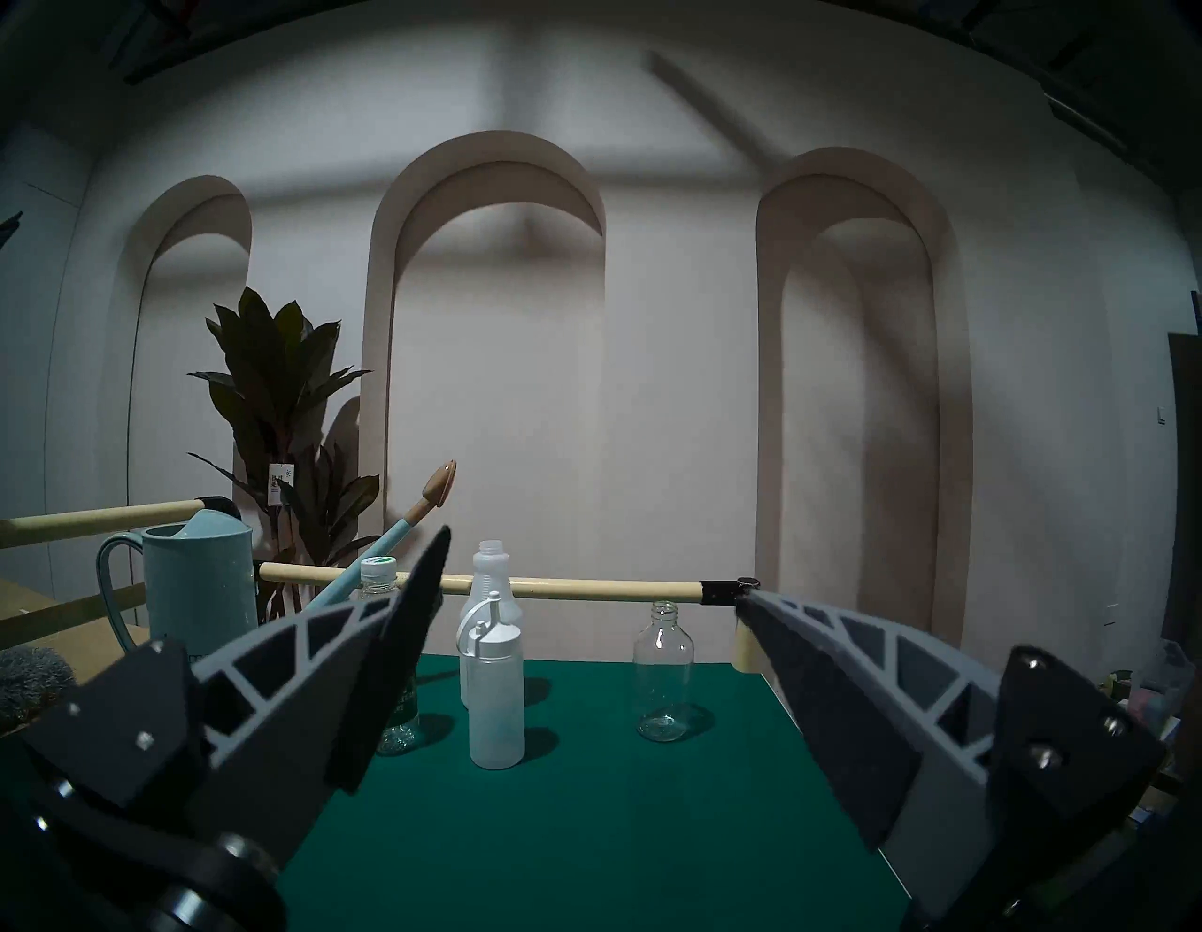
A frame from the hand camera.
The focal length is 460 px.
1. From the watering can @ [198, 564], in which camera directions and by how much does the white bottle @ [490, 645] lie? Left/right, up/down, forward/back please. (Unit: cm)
right by 28.2 cm, down by 6.4 cm, forward by 1.3 cm
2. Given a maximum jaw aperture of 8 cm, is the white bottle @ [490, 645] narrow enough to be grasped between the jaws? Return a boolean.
true
